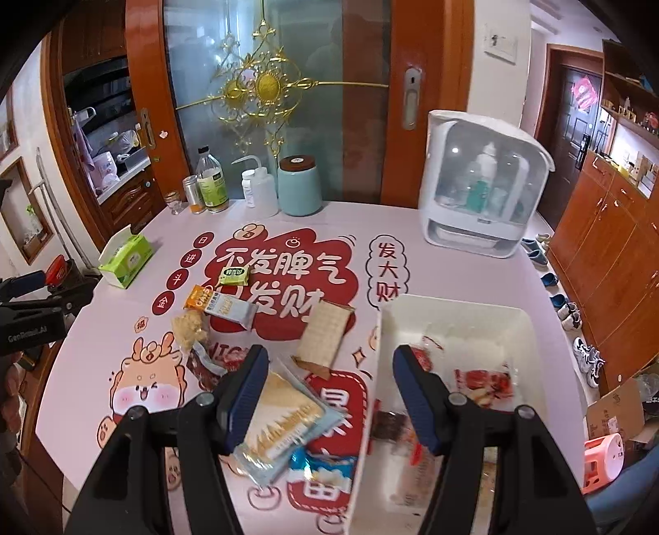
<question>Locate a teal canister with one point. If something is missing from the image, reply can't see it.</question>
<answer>(299, 186)</answer>
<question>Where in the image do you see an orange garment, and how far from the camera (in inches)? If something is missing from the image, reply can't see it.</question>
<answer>can't see it</answer>
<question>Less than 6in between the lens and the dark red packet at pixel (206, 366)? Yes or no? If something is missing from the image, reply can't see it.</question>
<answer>No.</answer>
